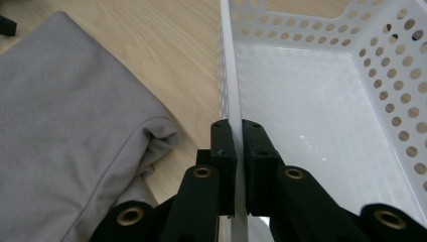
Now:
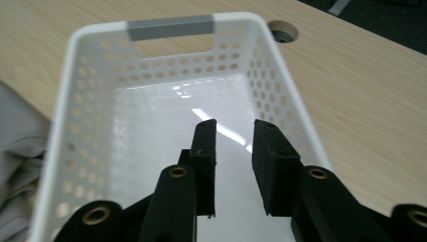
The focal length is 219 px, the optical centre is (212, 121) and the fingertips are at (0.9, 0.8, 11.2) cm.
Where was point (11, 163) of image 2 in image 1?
[145, 142]
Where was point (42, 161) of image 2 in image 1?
[167, 144]
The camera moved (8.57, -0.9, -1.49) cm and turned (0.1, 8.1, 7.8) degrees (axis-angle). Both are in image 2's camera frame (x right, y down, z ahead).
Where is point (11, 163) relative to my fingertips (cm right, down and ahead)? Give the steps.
In image 1: (145, 142)
Lens distortion: small
With the camera's turn undone = (145, 142) rotated by (-0.1, -8.1, -7.8) degrees = (113, 155)
Shift in x = 113 − 11 = 102 px
Pixels from centre = 113 − 212 = -99 px
Depth = (focal length × move right − pixels from centre × move ahead) / shift = (219 × 8.57 − (-99) × (-1.49)) / 102 = (1876.83 − 147.51) / 102 = 1729.32 / 102 = 17.0 cm
Right of the camera = (x − centre x) × depth / focal length = (11 − 212) × 17.0 / 219 = -15.6 cm
Down from the camera = (y − centre y) × depth / focal length = (163 − 121) × 17.0 / 219 = 3.3 cm
Offset = (right, down, depth) − fingertips = (-15.6, 3.3, 17.0) − (0.9, 0.8, 11.2) = (-16.5, 2.5, 5.8) cm
Is that point where the fingertips would close? no
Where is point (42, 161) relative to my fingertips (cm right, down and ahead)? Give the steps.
In image 1: (167, 144)
Lens distortion: small
With the camera's turn undone = (167, 144) rotated by (-0.1, -8.1, -7.8) degrees = (137, 154)
Shift in x = 137 − 42 = 95 px
Pixels from centre = 137 − 212 = -75 px
Depth = (focal length × move right − pixels from centre × move ahead) / shift = (219 × 8.57 − (-75) × (-1.49)) / 95 = (1876.83 − 111.75) / 95 = 1765.08 / 95 = 18.6 cm
Right of the camera ≈ -14.6 cm
Down from the camera ≈ 3.4 cm
Offset = (right, down, depth) − fingertips = (-14.6, 3.4, 18.6) − (0.9, 0.8, 11.2) = (-15.5, 2.6, 7.4) cm
Is that point where the fingertips would close? no
